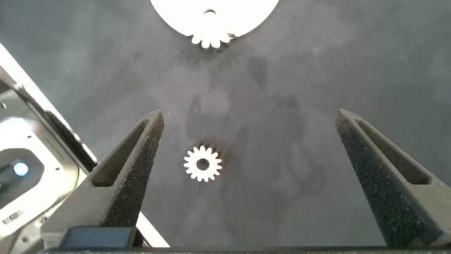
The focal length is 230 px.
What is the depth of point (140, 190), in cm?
9.5
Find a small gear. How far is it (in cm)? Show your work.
Location: (204, 156)
Endpoints: (190, 151), (214, 175)
Span in the image = √((214 - 190)² + (175 - 151)²) = 34 px
Actual span ≈ 3.7 cm
Distance from the camera = focal length × actual span / span in the image = 230 × 3.7 / 34 = 25.0 cm
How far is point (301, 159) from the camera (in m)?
0.262
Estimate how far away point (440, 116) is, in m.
0.237
